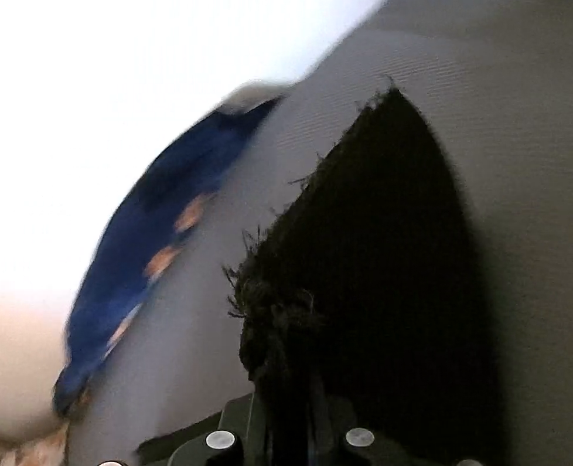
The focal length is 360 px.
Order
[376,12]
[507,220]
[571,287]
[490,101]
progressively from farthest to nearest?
[376,12]
[490,101]
[507,220]
[571,287]

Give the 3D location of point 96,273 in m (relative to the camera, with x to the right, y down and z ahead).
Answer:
(-0.328, 0.063, 0.561)

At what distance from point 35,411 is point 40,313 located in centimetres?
50.0

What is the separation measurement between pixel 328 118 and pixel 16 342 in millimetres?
863

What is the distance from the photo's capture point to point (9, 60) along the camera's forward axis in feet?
1.26

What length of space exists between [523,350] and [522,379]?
16mm

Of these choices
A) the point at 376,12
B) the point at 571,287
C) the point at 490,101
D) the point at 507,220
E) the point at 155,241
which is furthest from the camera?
the point at 155,241

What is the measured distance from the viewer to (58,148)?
491 millimetres

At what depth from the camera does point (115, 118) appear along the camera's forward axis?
496 millimetres

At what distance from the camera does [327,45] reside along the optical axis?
0.51m

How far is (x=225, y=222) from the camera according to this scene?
468mm

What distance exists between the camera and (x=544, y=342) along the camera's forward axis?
0.14 m

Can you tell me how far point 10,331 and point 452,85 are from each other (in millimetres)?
960

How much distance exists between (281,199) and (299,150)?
0.06m

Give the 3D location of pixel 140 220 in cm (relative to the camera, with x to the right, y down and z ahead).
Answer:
(-22.5, -2.4, 52.6)

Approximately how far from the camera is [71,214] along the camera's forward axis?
561 millimetres

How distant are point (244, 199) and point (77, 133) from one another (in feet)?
0.99

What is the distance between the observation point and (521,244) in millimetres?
178

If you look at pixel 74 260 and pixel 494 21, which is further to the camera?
pixel 74 260

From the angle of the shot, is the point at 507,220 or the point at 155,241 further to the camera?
the point at 155,241

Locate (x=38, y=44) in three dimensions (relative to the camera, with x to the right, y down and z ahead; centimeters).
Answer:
(-36.4, -29.7, 39.1)

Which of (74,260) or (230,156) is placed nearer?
(230,156)

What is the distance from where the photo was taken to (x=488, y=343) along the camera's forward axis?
16.7 cm
